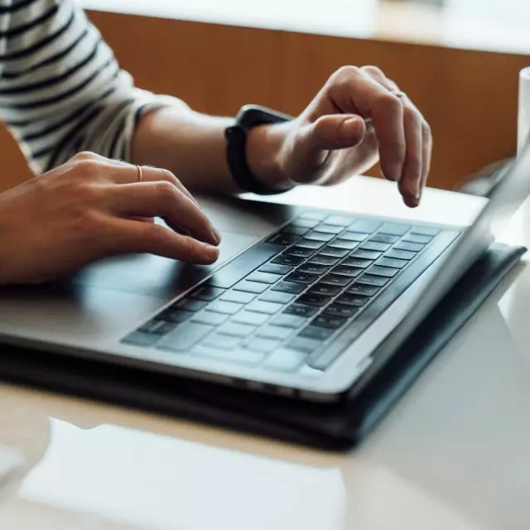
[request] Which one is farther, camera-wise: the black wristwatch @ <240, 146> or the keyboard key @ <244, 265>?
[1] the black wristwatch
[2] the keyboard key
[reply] 1
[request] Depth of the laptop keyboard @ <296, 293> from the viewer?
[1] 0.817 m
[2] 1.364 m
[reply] 1
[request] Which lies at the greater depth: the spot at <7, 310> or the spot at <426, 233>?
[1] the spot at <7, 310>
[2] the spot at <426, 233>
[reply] 2
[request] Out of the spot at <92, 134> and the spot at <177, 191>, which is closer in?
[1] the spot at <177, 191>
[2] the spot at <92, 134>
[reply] 1
